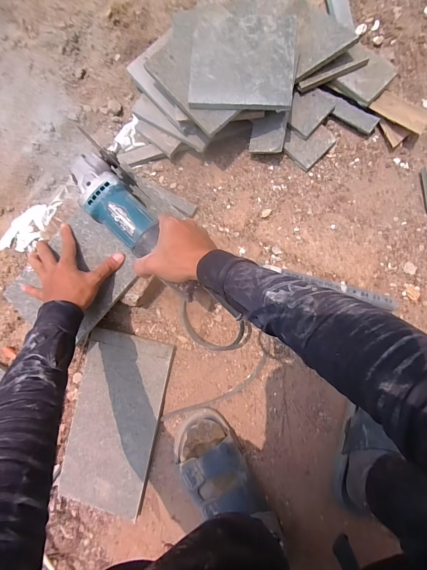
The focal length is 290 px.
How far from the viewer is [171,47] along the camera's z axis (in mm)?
453

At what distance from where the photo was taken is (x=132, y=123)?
0.530 metres

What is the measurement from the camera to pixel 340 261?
48.5 cm

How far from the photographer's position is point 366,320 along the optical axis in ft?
0.729

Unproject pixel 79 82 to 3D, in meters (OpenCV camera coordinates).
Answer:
(-0.238, -0.359, 0.522)

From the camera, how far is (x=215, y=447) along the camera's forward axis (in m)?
0.450

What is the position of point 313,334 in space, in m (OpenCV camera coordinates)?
(0.082, 0.041, 0.241)

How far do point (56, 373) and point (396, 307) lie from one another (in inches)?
19.50

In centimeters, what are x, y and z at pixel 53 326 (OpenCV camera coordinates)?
(-19.2, 5.0, 35.3)

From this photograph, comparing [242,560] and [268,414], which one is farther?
[268,414]

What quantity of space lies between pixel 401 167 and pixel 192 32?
1.281 ft

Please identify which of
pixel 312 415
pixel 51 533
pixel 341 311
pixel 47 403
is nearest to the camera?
pixel 341 311

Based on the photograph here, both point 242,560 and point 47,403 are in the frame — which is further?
point 47,403

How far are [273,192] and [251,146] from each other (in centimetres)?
8.5

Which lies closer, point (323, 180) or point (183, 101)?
point (183, 101)

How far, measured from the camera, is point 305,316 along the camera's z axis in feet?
0.812

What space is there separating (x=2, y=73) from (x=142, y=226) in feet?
1.500

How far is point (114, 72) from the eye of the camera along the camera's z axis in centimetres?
52.5

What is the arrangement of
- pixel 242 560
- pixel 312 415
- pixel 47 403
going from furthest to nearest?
pixel 312 415
pixel 47 403
pixel 242 560

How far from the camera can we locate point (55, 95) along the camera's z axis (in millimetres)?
512

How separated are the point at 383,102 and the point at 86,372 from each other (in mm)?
670

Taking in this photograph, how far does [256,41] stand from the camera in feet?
1.407

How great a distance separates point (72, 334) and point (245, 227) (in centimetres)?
31.9
